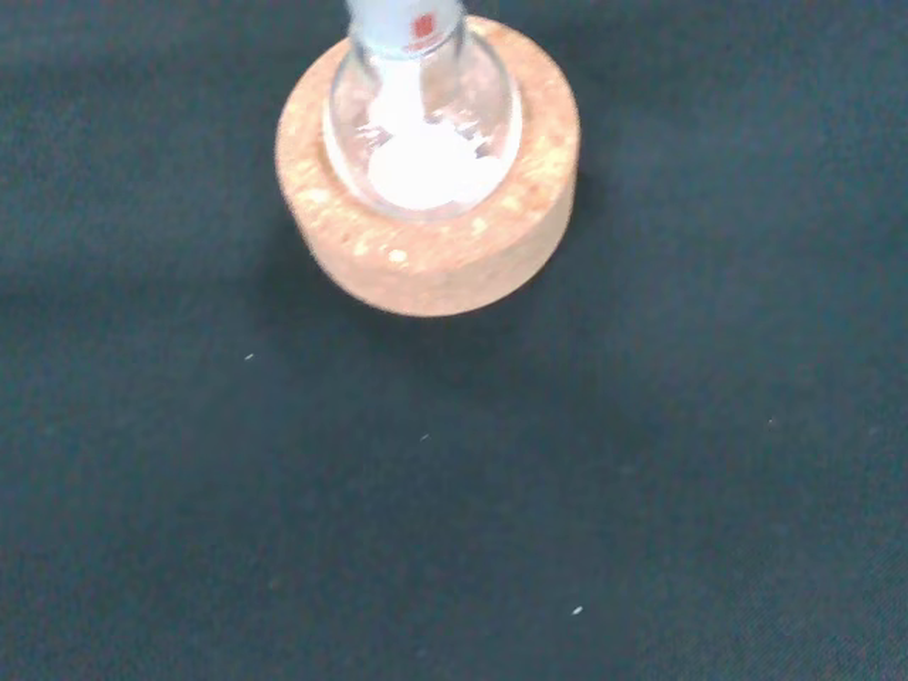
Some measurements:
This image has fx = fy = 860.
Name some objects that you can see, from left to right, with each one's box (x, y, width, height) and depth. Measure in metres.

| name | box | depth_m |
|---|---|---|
| cork ring stand | [275, 17, 305, 299] | 0.211 |
| glass round-bottom flask | [323, 16, 199, 205] | 0.205 |

